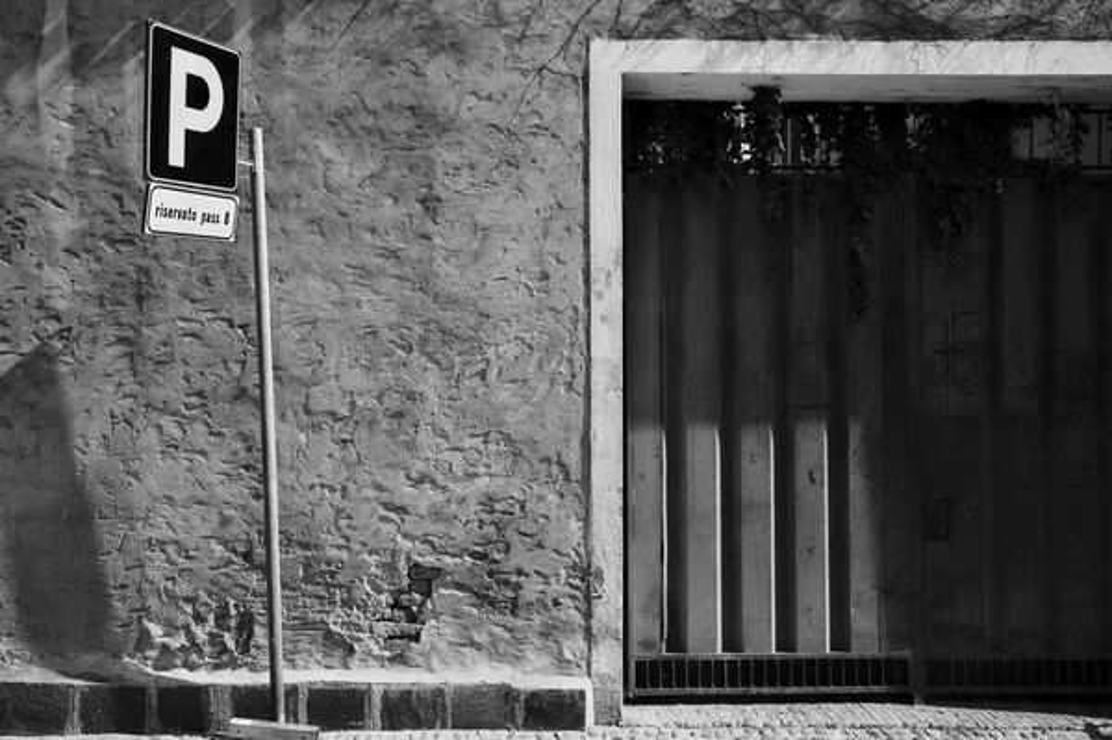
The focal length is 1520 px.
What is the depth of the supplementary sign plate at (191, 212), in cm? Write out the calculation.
Edges: (144, 207), (237, 217)
True size ≈ 34.2 cm
Size in pixels = √((237 − 144)² + (217 − 207)²) = 94 px
Distance from the camera = focal length × true size ÷ size in pixels = 1520 × 34.2 ÷ 94 = 553.0 cm
